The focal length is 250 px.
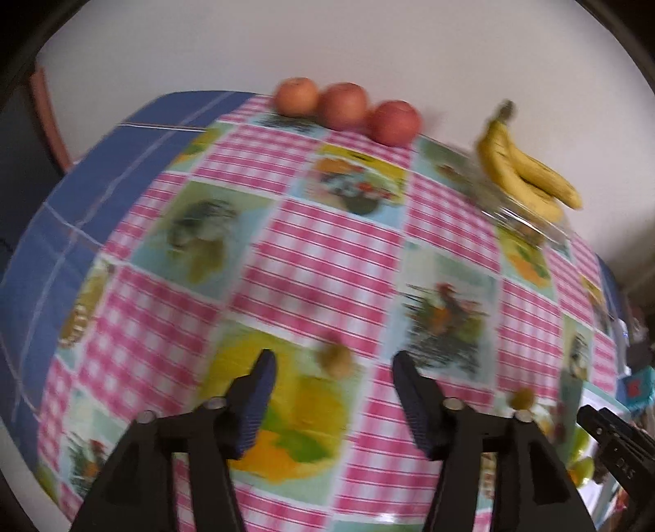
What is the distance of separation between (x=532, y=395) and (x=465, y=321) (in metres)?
0.103

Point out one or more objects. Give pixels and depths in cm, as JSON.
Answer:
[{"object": "kiwi", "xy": [337, 360], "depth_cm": 15.6}]

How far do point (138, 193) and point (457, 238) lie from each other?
36.4 cm

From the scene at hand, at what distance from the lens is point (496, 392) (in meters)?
0.179

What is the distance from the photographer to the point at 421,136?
13.44 inches

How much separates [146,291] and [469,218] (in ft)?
1.136

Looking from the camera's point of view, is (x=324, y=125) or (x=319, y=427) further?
(x=324, y=125)

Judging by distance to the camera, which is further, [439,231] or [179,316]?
[439,231]

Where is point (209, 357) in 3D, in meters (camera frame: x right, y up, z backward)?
(-0.087, -0.050, -0.160)

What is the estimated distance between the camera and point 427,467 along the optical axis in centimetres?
14.5

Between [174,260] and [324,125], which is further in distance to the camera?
[324,125]

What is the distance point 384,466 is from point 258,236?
0.210 m

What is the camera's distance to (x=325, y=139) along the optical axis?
0.946ft

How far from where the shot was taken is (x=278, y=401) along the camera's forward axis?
0.156m

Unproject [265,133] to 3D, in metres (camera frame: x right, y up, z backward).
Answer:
(-0.086, 0.203, -0.277)

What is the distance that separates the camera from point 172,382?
146 mm

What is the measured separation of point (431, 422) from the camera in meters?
0.064

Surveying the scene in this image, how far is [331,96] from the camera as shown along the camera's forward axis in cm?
26.5
